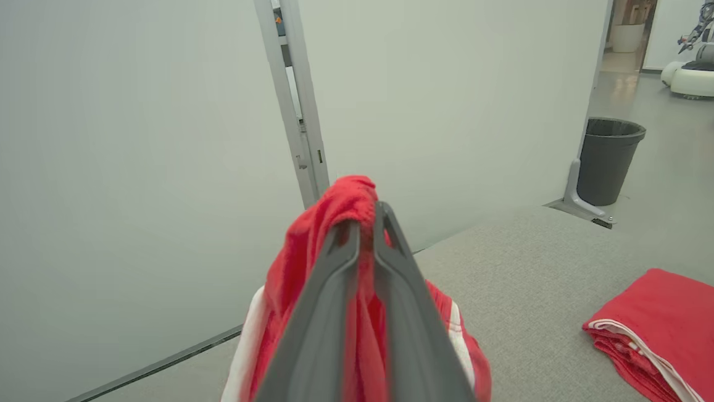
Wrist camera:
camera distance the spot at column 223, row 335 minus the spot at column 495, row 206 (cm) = -28
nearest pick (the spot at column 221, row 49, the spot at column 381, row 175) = spot at column 221, row 49
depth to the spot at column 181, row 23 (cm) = 54
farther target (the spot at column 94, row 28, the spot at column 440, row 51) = spot at column 440, row 51
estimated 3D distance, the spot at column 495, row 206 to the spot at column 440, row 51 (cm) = 59
